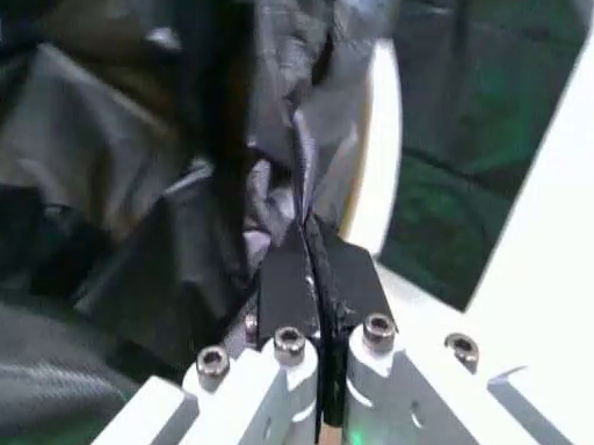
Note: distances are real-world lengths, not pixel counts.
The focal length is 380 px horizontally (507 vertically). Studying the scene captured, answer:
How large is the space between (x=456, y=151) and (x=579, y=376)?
0.959 ft

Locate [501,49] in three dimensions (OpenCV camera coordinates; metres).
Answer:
(0.190, -0.121, 0.368)

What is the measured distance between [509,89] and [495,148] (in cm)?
4.5

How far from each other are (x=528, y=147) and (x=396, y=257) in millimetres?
166

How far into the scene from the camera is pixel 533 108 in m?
0.374

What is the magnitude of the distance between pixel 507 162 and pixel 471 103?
2.31 inches

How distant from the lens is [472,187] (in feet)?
1.374

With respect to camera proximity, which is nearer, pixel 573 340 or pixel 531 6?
pixel 531 6

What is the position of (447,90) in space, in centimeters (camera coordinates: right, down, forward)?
(15.2, -10.1, 39.9)

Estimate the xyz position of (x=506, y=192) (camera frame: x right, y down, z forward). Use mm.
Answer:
(216, -23, 409)

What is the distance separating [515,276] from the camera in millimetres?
477

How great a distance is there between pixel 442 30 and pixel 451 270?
0.667ft

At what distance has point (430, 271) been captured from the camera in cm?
47.2

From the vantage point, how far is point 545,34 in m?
0.353

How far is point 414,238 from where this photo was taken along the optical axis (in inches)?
18.20

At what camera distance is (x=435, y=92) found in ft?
1.324

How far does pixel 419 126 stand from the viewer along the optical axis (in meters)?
0.420

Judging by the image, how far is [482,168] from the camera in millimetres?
410

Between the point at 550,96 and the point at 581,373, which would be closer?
the point at 550,96

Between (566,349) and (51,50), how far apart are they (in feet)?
1.965
